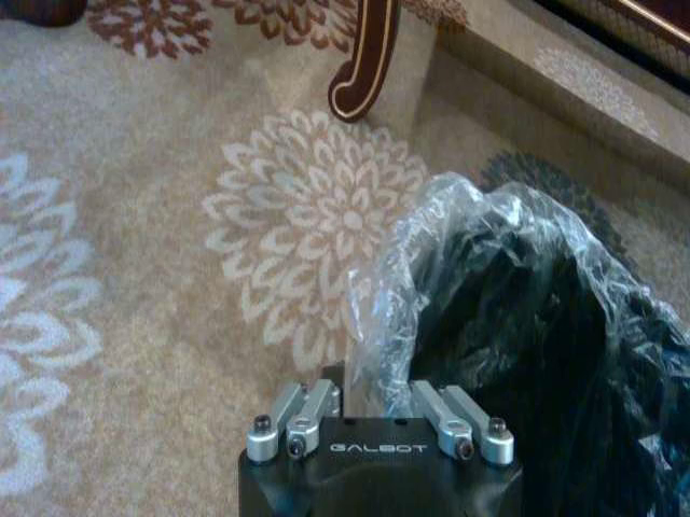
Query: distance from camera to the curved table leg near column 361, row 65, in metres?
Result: 0.629 m, roughly.
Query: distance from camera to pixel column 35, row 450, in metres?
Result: 0.323 m, roughly.
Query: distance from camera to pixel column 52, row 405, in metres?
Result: 0.343 m, roughly.
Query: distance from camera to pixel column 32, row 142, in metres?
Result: 0.474 m, roughly.
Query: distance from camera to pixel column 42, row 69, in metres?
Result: 0.538 m, roughly.
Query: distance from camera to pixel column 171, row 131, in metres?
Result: 0.557 m, roughly.
